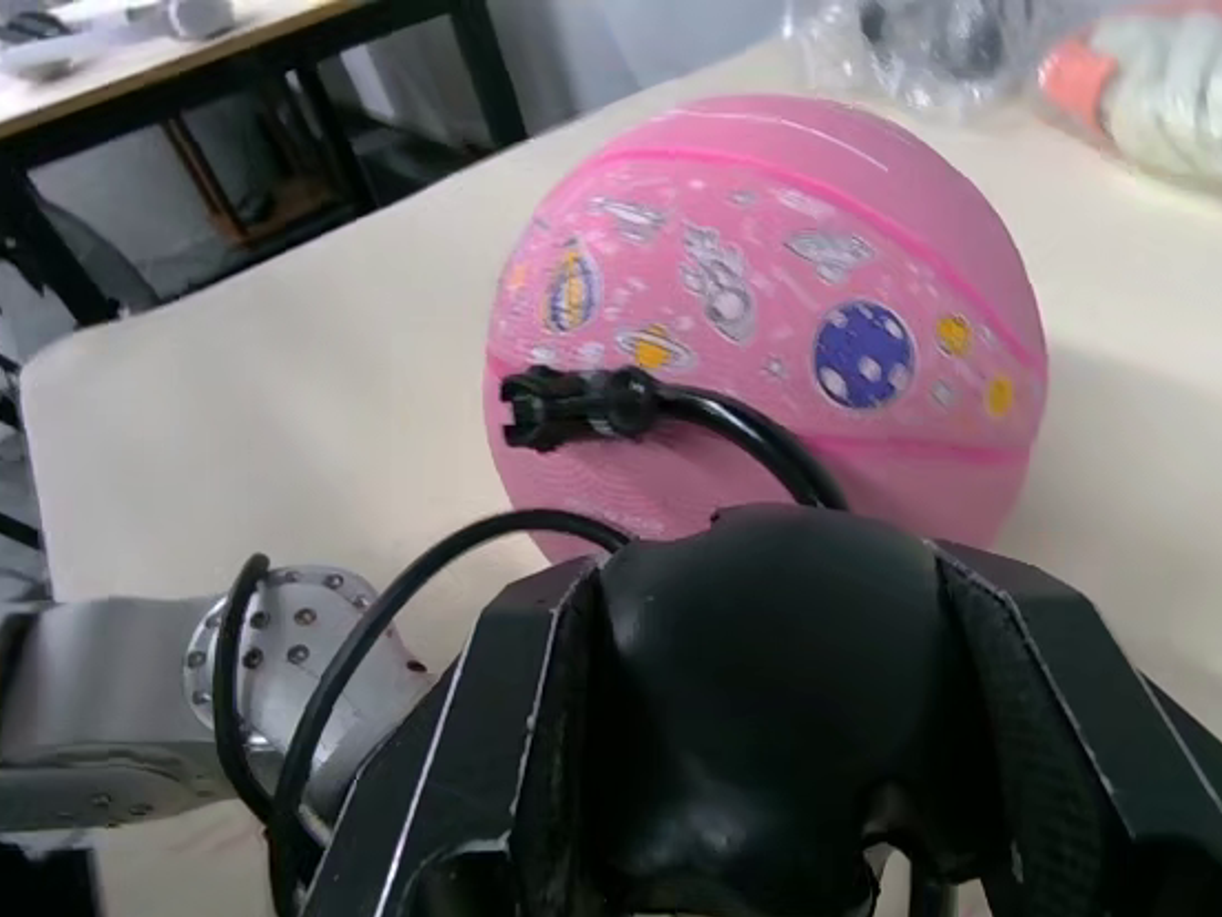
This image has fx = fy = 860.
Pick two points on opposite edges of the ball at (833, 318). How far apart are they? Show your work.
Physical size ~ 15.7 cm
Edge pixels: (493, 312), (1038, 323)
Size in pixels = sqrt((1038 - 493)**2 + (323 - 312)**2) = 545 px
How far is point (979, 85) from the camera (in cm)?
60.2
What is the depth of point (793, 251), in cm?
21.4
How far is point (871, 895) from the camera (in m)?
0.068
